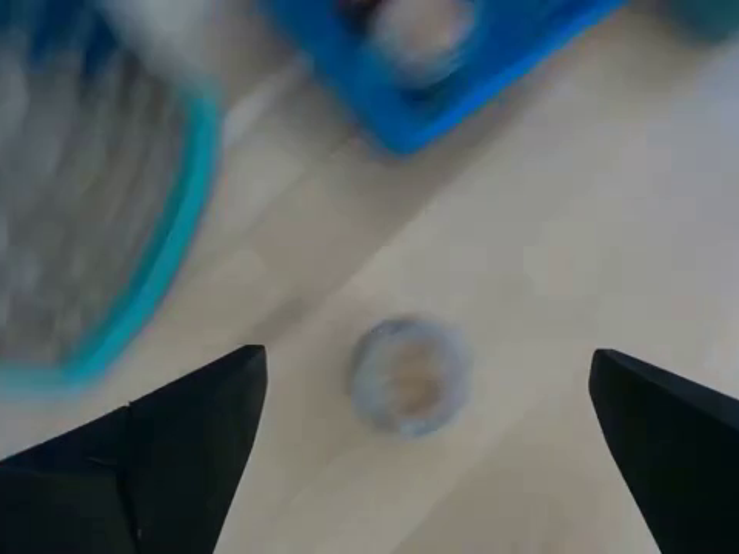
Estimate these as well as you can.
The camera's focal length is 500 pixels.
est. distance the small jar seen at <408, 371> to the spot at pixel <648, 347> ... 0.133 meters
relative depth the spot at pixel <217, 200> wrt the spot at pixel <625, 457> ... 0.135 meters
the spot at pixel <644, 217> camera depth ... 0.240 meters
